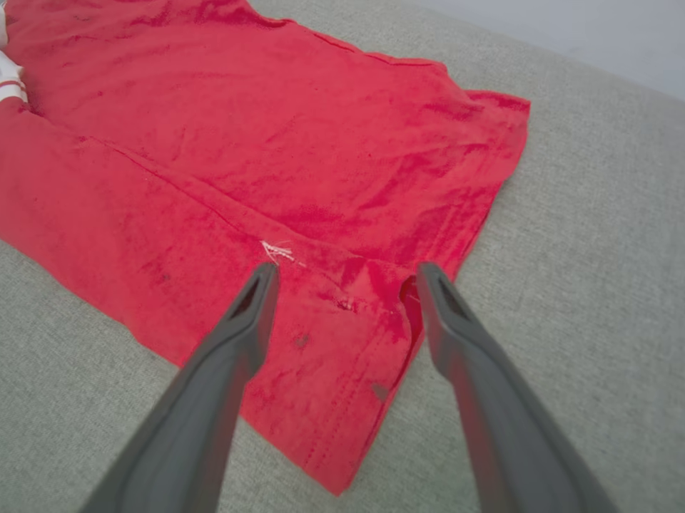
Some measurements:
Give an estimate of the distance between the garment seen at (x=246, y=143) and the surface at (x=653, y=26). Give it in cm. 47.8 cm
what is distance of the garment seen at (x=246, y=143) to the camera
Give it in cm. 21.4 cm
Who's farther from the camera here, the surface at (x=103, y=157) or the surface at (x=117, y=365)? the surface at (x=103, y=157)
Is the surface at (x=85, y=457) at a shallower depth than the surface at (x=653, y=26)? yes
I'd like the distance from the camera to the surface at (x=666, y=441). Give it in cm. 14.7 cm
